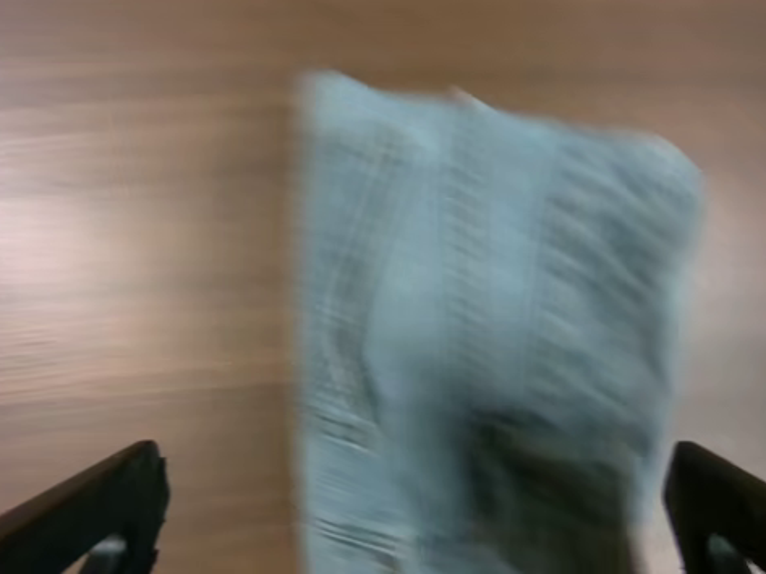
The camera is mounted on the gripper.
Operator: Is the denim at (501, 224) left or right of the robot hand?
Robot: Hmm, right.
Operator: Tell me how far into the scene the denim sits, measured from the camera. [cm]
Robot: About 29.6 cm from the camera.
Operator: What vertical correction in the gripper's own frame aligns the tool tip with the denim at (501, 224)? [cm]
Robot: The gripper should go 2.9 cm down.
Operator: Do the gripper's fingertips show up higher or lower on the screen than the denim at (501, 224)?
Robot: The gripper's fingertips are lower in the image.
